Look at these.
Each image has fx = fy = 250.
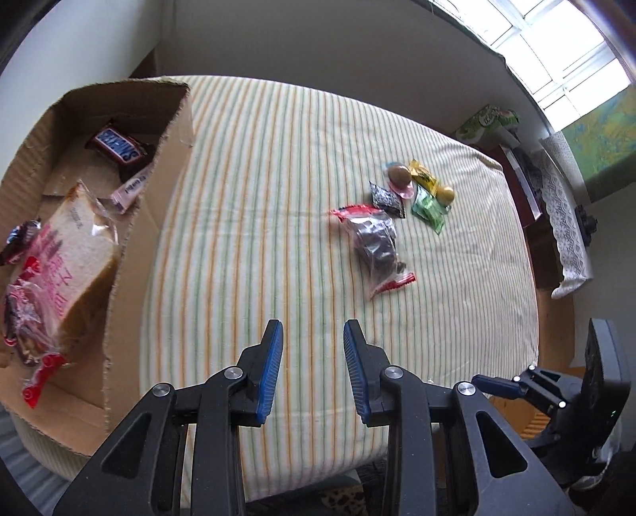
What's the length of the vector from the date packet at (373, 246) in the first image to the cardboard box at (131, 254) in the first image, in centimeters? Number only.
17.3
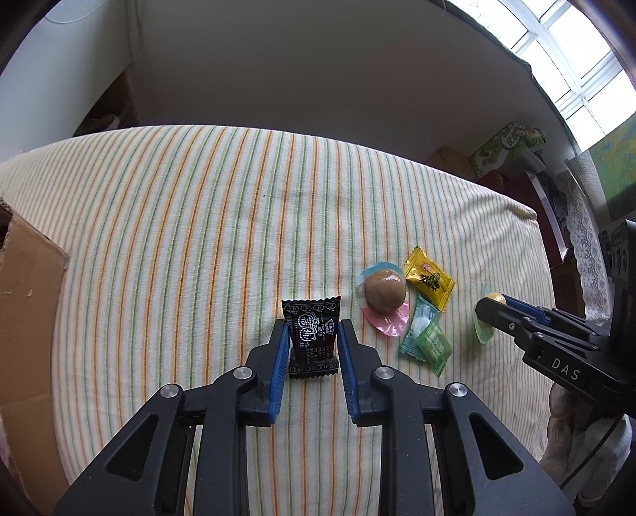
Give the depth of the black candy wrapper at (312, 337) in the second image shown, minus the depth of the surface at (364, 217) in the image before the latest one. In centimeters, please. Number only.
-8.2
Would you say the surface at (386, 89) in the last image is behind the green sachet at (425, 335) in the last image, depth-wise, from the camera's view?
yep
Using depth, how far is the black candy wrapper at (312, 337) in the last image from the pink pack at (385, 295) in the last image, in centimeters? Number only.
5.6
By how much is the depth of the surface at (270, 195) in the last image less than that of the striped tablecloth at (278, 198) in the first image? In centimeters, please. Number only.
4.3
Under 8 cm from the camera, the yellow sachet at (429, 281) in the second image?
nope
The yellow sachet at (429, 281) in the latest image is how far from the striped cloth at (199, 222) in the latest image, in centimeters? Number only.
16.3
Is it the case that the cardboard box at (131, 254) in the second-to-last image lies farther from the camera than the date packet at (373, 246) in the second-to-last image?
nope
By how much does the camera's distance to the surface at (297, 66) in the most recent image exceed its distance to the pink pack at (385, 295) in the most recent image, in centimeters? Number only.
28.8
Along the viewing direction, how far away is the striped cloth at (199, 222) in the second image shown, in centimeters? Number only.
13.9
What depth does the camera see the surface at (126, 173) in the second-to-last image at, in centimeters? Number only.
14.6
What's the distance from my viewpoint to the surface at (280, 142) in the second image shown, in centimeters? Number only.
17.4
